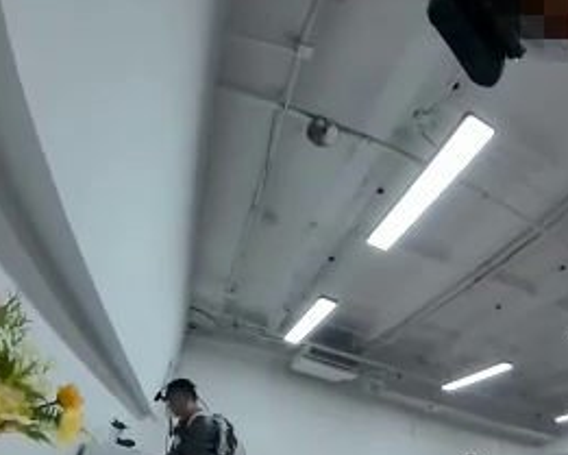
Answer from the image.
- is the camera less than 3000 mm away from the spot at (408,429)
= no
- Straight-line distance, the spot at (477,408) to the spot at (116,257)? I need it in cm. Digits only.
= 626.1
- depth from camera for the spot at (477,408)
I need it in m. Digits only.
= 4.888
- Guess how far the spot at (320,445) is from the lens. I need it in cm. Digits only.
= 404.9
